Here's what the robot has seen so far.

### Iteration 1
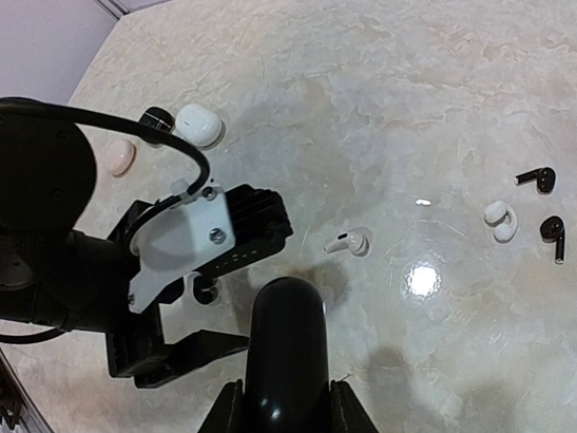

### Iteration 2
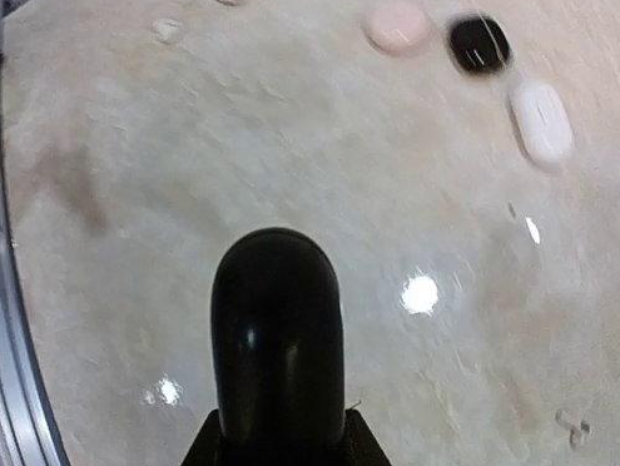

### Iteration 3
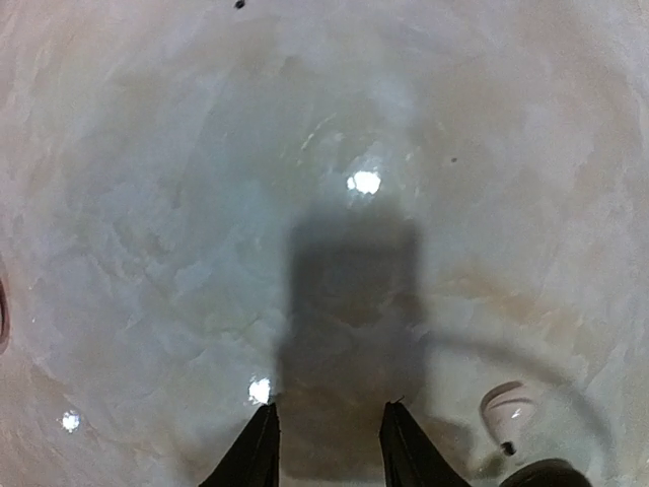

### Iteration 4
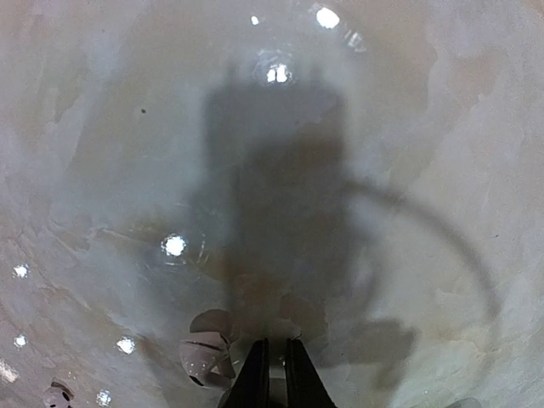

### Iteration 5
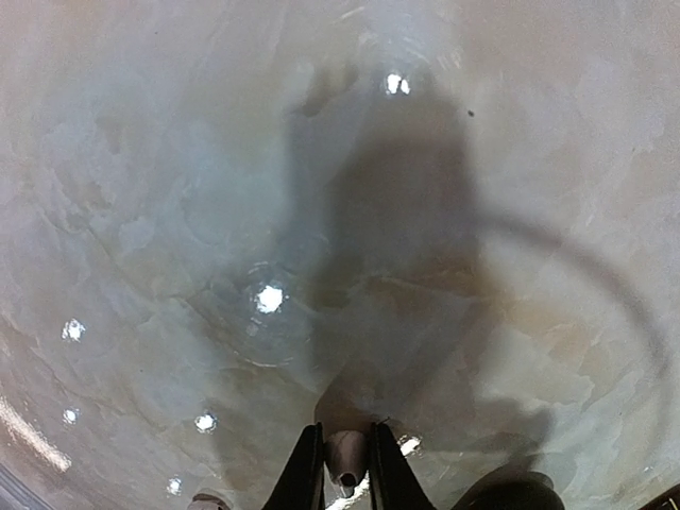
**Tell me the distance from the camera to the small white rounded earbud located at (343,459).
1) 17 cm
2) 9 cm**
2) 9 cm

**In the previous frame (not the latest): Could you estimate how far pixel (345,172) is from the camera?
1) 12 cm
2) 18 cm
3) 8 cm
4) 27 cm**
3) 8 cm

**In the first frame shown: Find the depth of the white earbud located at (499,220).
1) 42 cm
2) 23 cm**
2) 23 cm

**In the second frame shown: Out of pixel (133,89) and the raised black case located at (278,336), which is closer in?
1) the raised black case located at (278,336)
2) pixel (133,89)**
1) the raised black case located at (278,336)

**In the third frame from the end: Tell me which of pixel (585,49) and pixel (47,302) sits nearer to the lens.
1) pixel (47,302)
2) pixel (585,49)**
2) pixel (585,49)

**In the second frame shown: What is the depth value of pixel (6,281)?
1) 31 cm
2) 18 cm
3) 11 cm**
1) 31 cm

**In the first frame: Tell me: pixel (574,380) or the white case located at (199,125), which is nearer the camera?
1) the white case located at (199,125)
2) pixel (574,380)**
2) pixel (574,380)

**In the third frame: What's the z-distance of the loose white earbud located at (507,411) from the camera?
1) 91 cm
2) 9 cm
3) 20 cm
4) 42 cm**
2) 9 cm

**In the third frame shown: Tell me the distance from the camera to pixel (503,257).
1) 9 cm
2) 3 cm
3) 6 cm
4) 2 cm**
1) 9 cm

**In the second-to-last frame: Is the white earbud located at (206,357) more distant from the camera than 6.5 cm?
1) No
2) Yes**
2) Yes

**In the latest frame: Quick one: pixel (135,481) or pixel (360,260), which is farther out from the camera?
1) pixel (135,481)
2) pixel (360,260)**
1) pixel (135,481)

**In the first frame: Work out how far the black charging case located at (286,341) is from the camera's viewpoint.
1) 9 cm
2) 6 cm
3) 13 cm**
1) 9 cm

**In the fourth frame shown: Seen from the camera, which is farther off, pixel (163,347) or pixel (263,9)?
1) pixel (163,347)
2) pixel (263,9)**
1) pixel (163,347)

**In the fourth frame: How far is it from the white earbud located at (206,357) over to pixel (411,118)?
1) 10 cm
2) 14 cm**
1) 10 cm

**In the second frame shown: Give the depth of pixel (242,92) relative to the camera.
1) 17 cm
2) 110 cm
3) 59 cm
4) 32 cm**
4) 32 cm

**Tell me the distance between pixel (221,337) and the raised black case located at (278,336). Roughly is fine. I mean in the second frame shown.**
1 cm.

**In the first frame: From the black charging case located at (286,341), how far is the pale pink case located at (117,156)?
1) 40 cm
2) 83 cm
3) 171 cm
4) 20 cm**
1) 40 cm

